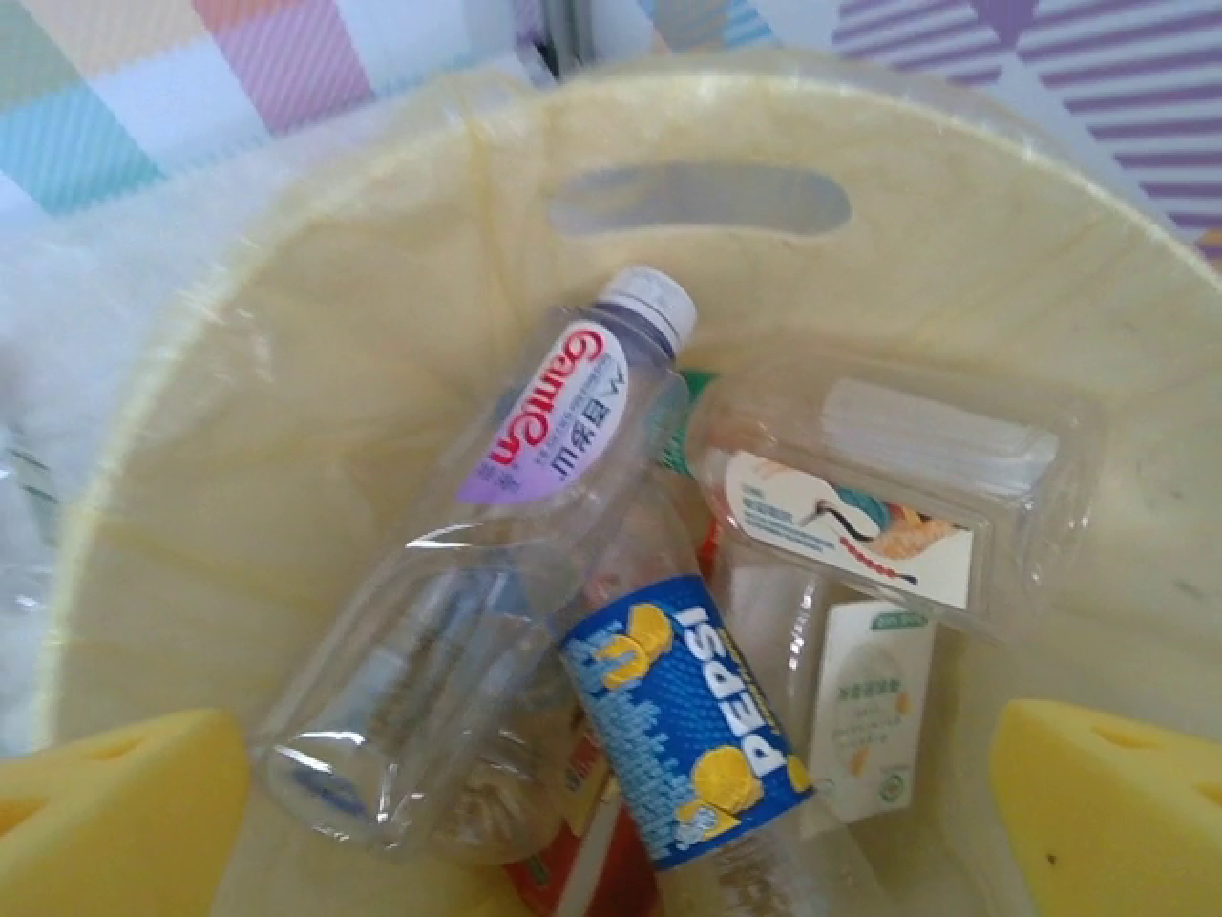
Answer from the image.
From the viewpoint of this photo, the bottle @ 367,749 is 19.2 cm away.
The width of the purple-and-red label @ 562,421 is 2.8 cm.
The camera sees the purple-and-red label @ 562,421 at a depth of 21.3 cm.
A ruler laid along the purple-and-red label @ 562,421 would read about 5.6 cm.
